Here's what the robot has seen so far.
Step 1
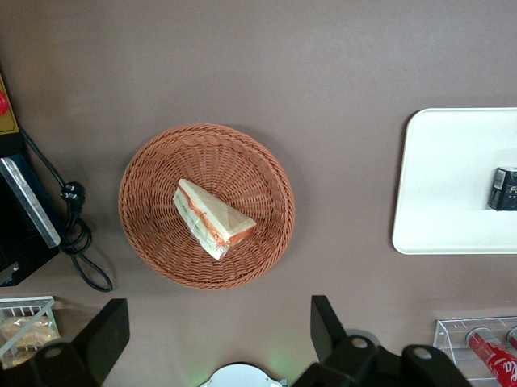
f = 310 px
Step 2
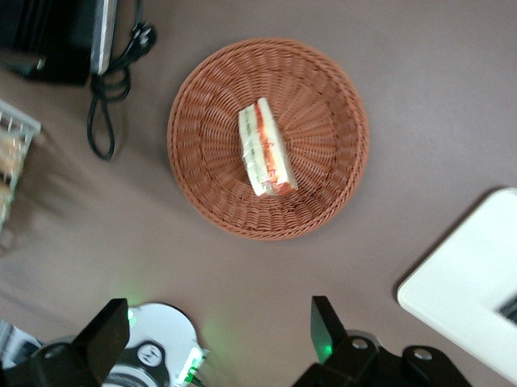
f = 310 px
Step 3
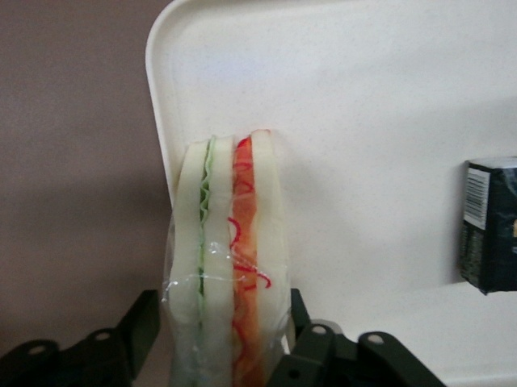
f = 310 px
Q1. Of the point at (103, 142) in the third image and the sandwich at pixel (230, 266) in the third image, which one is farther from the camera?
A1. The point at (103, 142) in the third image is the more distant one.

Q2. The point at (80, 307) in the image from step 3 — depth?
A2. Estimated at 8.2 in.

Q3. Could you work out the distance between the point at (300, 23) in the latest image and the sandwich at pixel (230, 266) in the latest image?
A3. I get 5.1 in.

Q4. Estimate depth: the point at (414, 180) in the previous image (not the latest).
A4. Depth: 19.7 in.

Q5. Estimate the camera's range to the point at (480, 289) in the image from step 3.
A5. That's 7.0 in.

